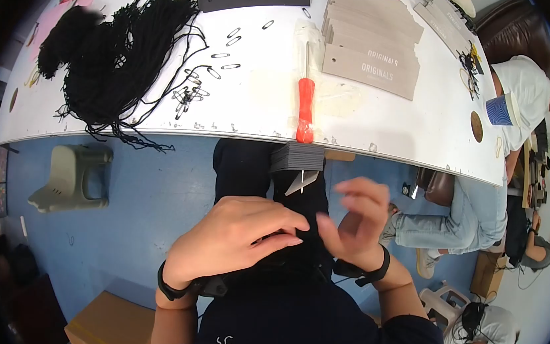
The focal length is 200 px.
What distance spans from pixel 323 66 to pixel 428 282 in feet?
6.331

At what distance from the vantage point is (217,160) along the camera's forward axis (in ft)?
1.657

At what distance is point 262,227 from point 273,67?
0.151 meters

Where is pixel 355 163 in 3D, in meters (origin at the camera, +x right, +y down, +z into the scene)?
(0.382, -0.043, 0.926)

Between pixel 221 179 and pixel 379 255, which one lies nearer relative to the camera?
pixel 379 255

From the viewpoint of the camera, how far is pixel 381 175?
95.9 centimetres

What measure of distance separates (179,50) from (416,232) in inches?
42.65

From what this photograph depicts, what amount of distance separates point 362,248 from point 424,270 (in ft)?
3.676

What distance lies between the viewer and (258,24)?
0.595 ft

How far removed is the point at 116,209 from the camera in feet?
2.572

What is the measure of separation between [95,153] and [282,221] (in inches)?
37.18

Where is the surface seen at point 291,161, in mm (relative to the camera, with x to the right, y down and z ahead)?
(14, -9, 175)

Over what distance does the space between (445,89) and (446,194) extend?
2.002ft

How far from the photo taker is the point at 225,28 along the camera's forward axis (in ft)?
0.578

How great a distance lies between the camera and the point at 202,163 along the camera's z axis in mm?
883

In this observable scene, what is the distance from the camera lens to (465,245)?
54.8 cm

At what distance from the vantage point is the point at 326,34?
0.184 metres

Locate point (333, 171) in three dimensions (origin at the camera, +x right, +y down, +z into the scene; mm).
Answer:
(279, -4, 958)

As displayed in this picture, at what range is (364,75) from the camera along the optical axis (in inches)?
7.48
